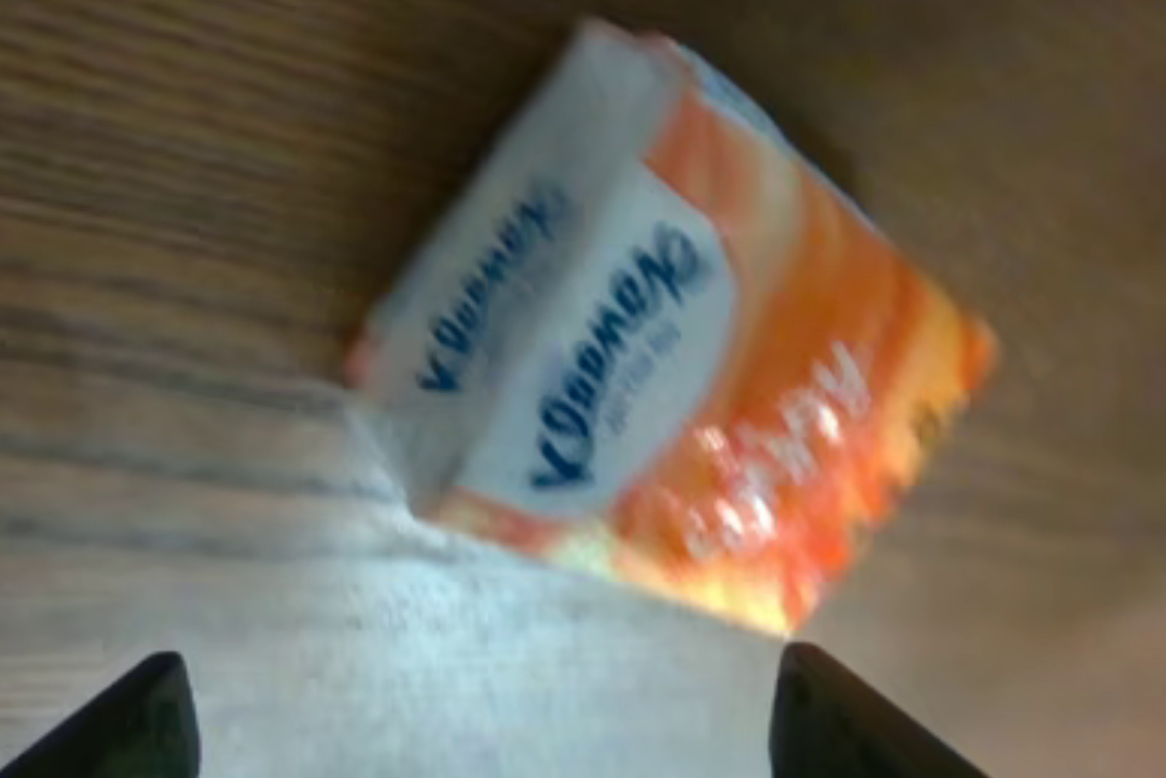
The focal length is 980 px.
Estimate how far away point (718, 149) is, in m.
0.099
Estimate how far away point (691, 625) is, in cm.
17.9
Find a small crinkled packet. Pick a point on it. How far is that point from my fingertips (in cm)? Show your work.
Where the fingertips would meet: pixel (480, 700), depth ~ 9.5 cm
Small crinkled packet: pixel (664, 369), depth ~ 10.6 cm
Ahead = object depth - fingertip depth = 10.6 - 9.5 = 1.1 cm
Right of the fingertips ~ 2.0 cm
Down from the fingertips ~ -3.2 cm
Total distance = sqrt(ahead**2 + right**2 + down**2) = sqrt(1.1**2 + 2.0**2 + (-3.2)**2) = 3.9 cm
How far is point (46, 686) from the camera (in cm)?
12.0
